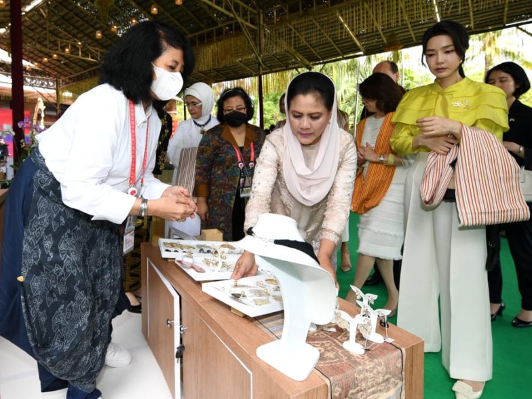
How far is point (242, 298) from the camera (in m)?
1.052
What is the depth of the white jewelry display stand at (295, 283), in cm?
76.6
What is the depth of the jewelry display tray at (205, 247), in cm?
161.0
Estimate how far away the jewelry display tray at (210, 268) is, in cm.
135.4
